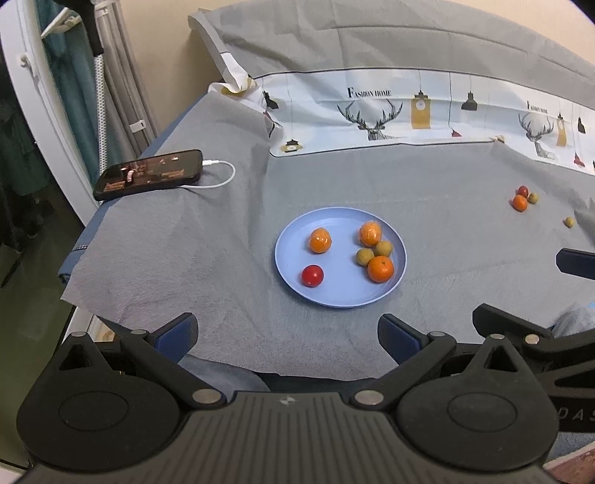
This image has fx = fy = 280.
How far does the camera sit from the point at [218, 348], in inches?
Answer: 10.6 inches
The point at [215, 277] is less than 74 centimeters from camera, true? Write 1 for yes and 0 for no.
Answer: 1
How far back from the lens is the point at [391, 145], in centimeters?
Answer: 65.3 centimeters
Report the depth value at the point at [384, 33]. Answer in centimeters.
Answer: 55.0 centimeters
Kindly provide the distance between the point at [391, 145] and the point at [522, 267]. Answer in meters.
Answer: 0.443 meters
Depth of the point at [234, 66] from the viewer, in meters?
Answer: 0.515 meters
